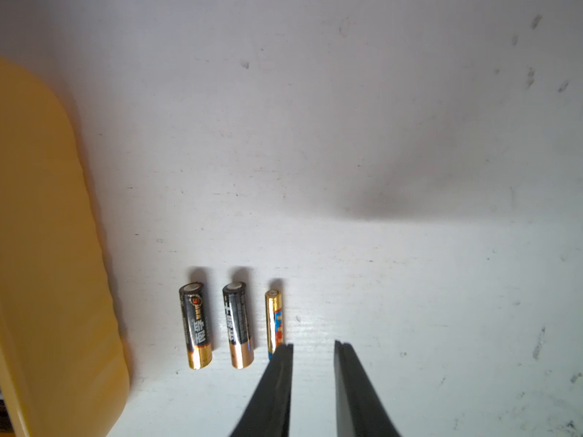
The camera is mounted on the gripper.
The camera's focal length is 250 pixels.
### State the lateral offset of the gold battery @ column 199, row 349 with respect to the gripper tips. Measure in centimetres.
Left by 6.8 cm.

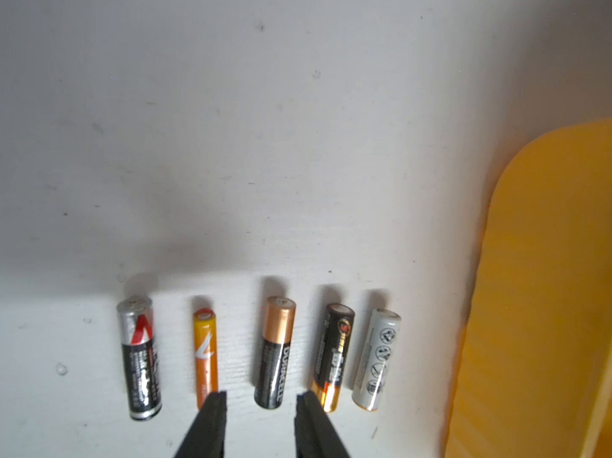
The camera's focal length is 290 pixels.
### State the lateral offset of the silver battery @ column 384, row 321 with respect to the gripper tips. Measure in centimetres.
Right by 6.0 cm.

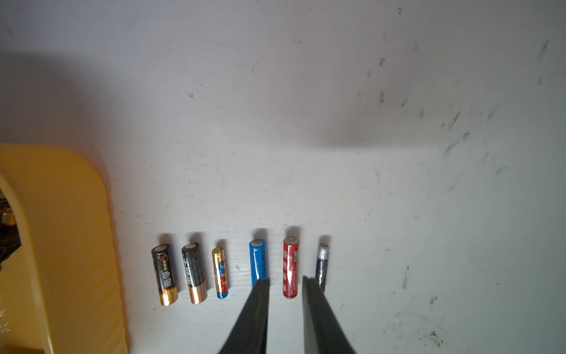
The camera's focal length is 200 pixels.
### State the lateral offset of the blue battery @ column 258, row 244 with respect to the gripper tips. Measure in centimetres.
Left by 2.1 cm.

